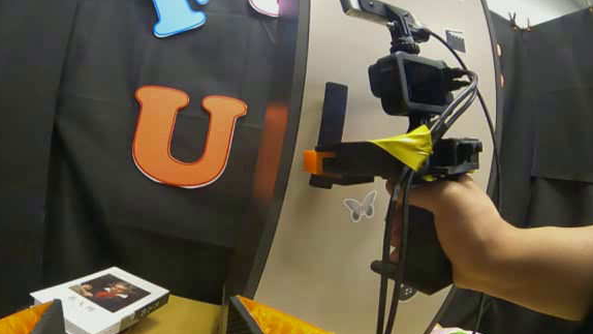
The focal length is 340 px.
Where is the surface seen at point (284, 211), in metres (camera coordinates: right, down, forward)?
(-0.014, 0.063, 0.422)

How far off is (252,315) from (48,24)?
36.89 inches

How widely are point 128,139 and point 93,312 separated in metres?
0.55

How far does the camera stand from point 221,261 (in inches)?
33.85

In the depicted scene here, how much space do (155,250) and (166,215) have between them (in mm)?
122

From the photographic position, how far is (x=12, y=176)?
0.58 metres

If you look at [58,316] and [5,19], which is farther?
[5,19]

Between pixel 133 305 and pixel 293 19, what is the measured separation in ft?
2.01

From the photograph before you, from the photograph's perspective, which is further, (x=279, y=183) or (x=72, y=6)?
(x=72, y=6)

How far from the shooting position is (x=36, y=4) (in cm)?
55.8

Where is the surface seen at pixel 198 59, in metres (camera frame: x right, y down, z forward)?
(-0.258, -0.348, 0.862)

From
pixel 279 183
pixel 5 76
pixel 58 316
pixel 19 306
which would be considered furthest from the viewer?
pixel 19 306

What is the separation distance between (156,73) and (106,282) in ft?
2.12

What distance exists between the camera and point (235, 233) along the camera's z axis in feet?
2.84

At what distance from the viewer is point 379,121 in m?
0.44

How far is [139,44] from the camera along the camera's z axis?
82.3cm

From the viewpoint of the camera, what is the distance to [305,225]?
428mm

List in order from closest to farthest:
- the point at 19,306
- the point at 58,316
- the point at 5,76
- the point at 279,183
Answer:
the point at 58,316
the point at 279,183
the point at 5,76
the point at 19,306

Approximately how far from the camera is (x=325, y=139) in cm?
40.9

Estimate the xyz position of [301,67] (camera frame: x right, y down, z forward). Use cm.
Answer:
(1.3, -14.4, 41.9)

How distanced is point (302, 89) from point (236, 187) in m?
0.51

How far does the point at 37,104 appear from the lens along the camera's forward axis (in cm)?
63.9
